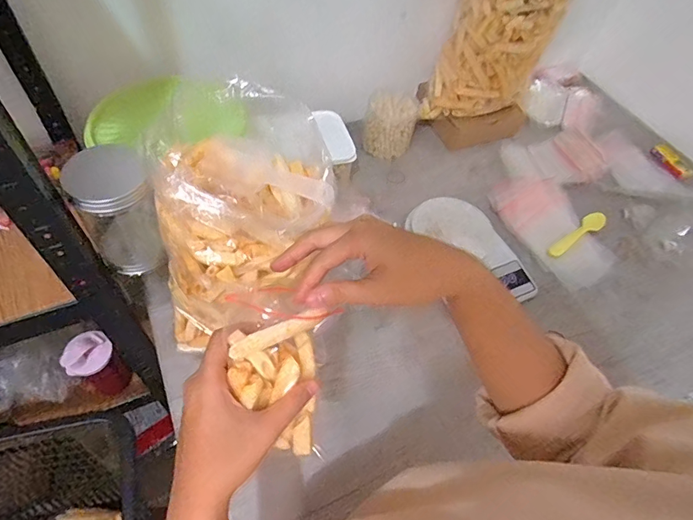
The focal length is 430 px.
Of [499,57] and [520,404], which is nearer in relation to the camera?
[520,404]

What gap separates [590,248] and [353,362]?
1.499 ft

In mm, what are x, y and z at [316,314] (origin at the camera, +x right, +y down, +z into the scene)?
(-22, 39, 306)

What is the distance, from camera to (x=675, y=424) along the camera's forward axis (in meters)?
0.29

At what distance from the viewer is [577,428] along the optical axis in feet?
1.07

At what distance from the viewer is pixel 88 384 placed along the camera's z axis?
76.5 centimetres

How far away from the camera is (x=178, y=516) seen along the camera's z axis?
0.887 feet

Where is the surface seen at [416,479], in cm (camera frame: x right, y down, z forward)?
(5.6, 18.0, 35.9)

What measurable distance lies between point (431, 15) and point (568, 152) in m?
0.37

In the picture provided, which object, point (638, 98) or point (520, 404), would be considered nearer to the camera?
point (520, 404)

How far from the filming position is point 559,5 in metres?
0.68

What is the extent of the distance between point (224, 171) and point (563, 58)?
3.408 feet

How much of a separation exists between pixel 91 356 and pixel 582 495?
2.324 feet

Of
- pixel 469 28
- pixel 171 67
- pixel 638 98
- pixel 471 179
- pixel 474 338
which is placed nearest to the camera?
pixel 474 338

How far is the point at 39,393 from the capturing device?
71.0cm

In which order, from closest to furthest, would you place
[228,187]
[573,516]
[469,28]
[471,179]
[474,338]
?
[573,516] < [474,338] < [228,187] < [469,28] < [471,179]

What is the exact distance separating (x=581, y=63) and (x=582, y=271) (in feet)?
2.05

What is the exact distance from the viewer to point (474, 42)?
2.428 feet

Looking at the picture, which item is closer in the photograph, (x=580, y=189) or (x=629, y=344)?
(x=629, y=344)

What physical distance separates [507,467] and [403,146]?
62.8 cm

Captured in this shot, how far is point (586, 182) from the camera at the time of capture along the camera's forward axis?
84.1 cm

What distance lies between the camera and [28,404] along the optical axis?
734mm

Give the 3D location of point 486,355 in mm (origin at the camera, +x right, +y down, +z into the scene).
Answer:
(109, 75, 349)
